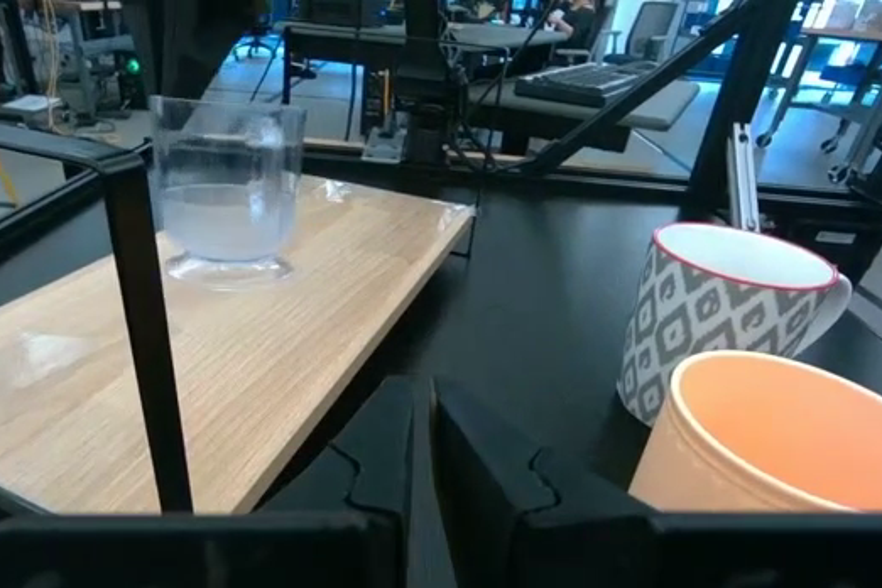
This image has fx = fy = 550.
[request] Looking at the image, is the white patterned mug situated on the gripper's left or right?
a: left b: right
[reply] b
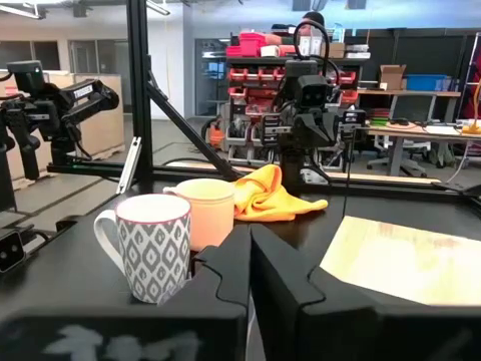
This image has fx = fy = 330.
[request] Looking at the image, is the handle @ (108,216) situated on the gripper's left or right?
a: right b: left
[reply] b
